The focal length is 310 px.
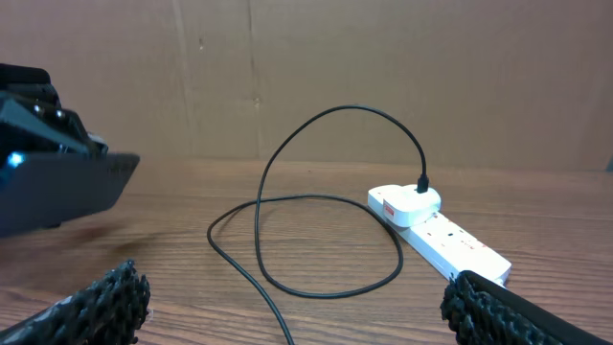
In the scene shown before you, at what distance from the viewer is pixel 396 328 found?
11.38 inches

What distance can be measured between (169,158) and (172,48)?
225 millimetres

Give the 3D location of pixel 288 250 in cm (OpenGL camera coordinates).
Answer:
(-1.9, -9.9, -39.0)

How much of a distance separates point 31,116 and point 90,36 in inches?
17.01

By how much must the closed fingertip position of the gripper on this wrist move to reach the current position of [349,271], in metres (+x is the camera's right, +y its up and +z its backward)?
(0.052, -0.080, -0.260)

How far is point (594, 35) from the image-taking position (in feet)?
1.62

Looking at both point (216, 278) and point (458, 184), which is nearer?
point (216, 278)

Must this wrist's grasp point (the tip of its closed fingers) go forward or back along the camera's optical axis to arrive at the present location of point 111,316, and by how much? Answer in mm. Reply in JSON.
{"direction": "back", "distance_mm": 18}

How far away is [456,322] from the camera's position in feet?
0.31

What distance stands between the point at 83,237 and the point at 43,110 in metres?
0.21

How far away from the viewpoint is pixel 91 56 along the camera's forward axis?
616 mm

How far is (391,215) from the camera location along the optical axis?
0.40 m

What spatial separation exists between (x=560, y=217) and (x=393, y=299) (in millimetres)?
314

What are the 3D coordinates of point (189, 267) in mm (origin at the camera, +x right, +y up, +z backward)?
(-135, -114, -365)

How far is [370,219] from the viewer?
44.8cm

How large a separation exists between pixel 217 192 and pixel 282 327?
0.30 m

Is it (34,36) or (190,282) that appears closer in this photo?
(190,282)

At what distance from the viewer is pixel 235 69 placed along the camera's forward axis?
59.0 cm

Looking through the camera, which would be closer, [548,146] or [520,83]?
[520,83]

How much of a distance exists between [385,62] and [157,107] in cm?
46.1

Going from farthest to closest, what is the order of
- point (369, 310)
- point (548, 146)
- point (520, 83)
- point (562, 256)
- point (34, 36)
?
point (34, 36) → point (548, 146) → point (520, 83) → point (562, 256) → point (369, 310)

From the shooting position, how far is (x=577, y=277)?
34.0 centimetres

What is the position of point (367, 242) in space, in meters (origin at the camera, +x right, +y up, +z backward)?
(0.082, -0.092, -0.401)

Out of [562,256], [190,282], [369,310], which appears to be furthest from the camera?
[562,256]

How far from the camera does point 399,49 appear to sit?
0.54 meters

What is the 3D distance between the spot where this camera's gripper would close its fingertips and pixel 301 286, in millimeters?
258

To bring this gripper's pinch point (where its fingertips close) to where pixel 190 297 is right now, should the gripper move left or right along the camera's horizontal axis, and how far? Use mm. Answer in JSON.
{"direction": "left", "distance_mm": 119}
